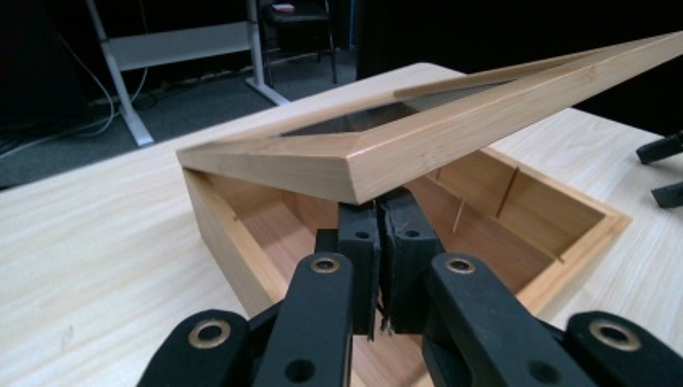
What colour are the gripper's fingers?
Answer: The gripper's fingers are black.
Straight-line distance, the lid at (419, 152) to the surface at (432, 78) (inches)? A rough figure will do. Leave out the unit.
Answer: 25
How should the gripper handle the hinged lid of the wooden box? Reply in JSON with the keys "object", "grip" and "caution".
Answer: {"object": "hinged box lid", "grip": "support or hold the front edge of the frame and follow the arc of the hinge", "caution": "move slowly and don't let the lid drop or press on its clear panel"}
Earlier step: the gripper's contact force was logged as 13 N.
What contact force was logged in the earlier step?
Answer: 13 N
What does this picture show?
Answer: A black robot gripper is at the front edge of the partly open lid of a wooden box on a light wood-look table.
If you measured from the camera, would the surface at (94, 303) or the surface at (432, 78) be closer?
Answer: surface at (94, 303)
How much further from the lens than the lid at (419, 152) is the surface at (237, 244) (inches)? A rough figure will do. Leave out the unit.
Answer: 4
